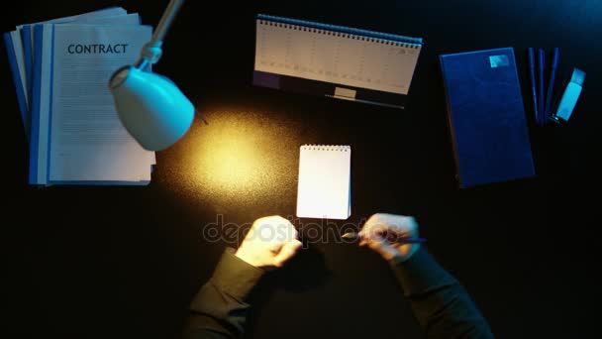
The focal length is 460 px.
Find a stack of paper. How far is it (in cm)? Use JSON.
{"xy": [77, 98], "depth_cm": 86.7}
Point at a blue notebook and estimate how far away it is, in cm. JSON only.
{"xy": [486, 117], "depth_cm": 86.2}
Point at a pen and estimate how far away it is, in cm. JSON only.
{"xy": [393, 240], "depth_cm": 85.5}
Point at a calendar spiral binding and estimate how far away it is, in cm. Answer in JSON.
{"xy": [341, 32], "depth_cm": 80.8}
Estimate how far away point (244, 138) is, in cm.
88.2
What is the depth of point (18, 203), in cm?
88.0
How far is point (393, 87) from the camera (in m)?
0.849
